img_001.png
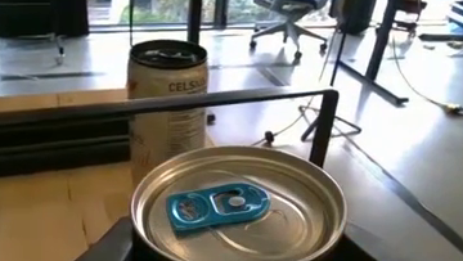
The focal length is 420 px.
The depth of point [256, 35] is 352 centimetres.
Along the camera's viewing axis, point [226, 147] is 12 centimetres out.
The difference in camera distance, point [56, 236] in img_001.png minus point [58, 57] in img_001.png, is -253 centimetres.
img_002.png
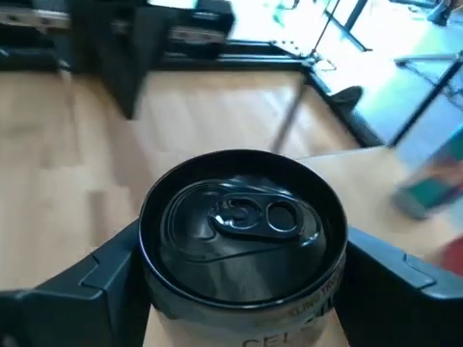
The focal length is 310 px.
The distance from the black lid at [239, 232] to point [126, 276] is 3 centimetres.
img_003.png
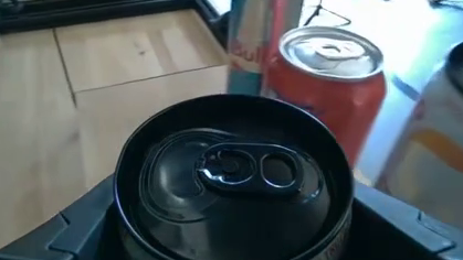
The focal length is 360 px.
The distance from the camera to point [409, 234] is 7 centimetres.
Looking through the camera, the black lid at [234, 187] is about 8 centimetres away.
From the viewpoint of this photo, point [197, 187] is 8 centimetres away.
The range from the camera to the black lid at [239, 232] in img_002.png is 7 centimetres.
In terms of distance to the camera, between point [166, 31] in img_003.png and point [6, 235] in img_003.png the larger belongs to point [166, 31] in img_003.png.
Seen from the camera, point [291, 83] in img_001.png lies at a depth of 294 centimetres.
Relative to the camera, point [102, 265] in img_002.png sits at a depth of 7 centimetres.
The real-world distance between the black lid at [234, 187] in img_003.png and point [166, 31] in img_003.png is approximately 50 centimetres.
